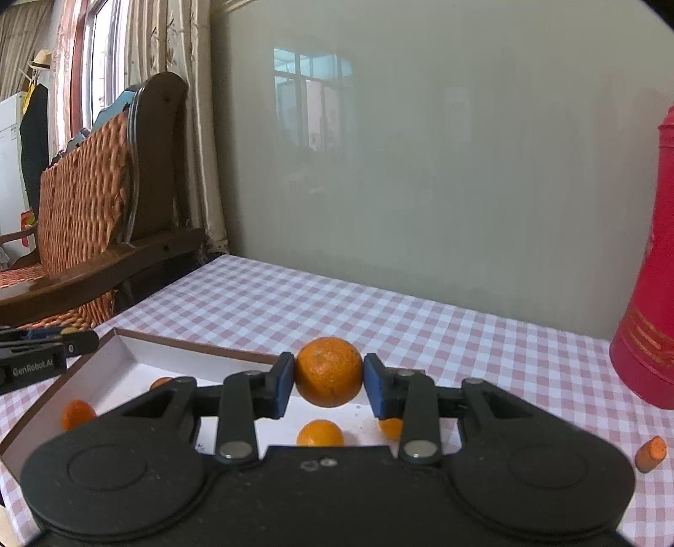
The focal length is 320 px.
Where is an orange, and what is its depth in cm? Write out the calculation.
Location: (328, 365)
Endpoints: (328, 337), (328, 407)
Size in pixels = 407 - 337 = 70 px
Physical size ≈ 3.0 cm
Depth = focal length * physical size / size in pixels = 320 * 3.0 / 70 = 13.7 cm
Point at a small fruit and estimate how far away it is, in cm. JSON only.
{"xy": [78, 411], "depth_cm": 19.3}
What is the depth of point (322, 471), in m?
0.05
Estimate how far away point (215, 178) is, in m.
0.58
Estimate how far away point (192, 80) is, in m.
0.49
